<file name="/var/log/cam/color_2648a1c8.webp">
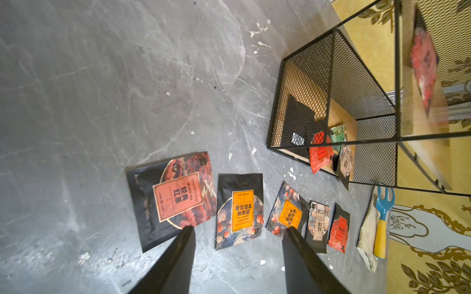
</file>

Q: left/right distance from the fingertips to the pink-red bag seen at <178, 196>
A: Best guess: 67 millimetres to the left.
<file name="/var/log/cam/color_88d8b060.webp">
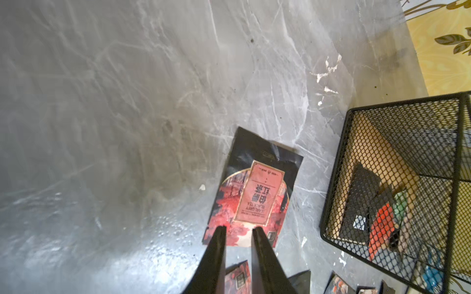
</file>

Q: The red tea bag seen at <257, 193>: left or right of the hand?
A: Easy: right.
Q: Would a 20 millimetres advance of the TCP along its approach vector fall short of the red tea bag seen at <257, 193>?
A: yes
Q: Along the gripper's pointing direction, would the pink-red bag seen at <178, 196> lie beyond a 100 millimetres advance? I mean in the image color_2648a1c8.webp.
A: no
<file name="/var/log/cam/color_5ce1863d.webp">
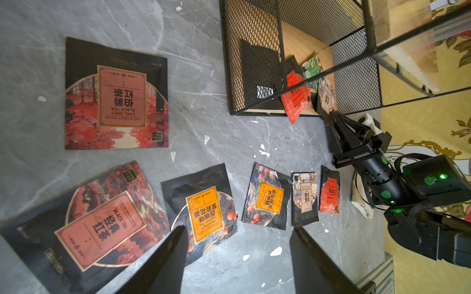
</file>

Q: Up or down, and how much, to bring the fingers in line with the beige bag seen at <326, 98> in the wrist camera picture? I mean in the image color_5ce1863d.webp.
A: You need 10 millimetres up.
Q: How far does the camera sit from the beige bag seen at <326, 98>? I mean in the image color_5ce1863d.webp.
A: 349 millimetres or so.
